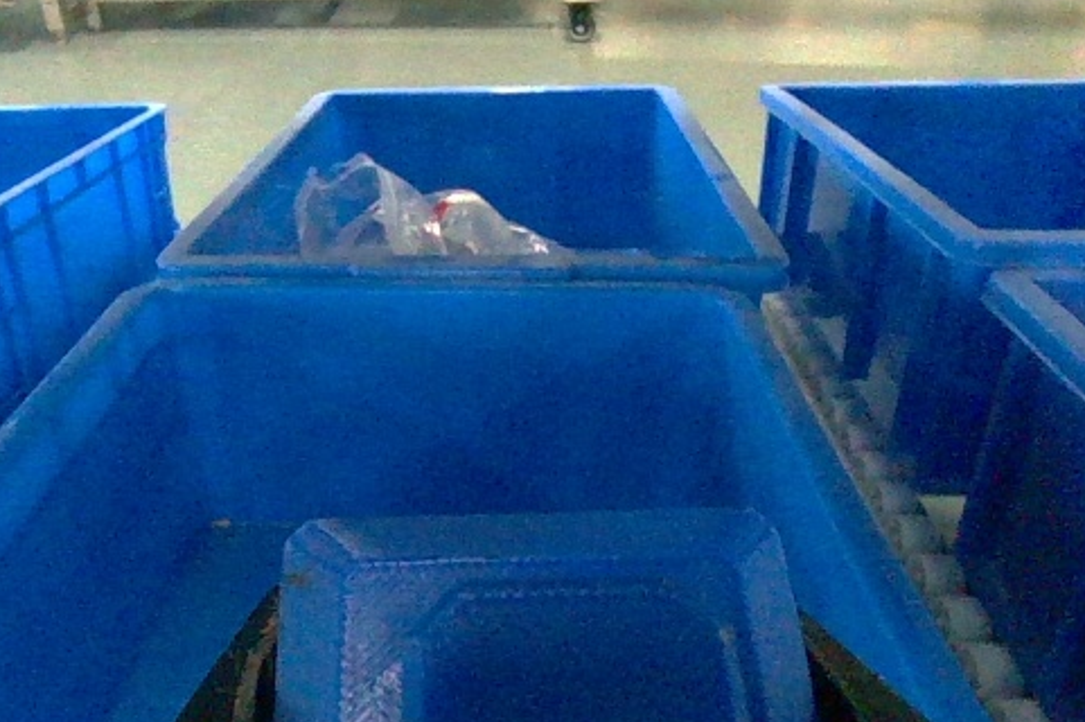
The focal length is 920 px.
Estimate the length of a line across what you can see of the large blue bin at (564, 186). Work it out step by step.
Physical span ≈ 35.5 cm
Endpoints: (243, 175), (743, 193)
Apparent span = √((743 - 243)² + (193 - 175)²) = 500 px
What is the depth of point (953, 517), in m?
0.541
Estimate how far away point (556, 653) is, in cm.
7.3
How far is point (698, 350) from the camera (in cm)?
46.6
